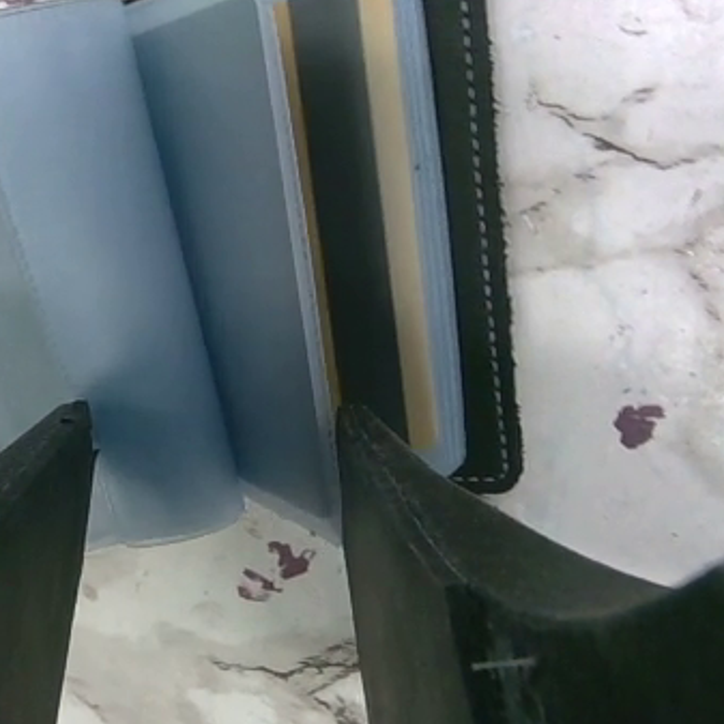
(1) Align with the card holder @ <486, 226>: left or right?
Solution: For the card holder @ <486, 226>, it's right.
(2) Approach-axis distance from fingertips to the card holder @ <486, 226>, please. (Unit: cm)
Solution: Close to 3.0 cm.
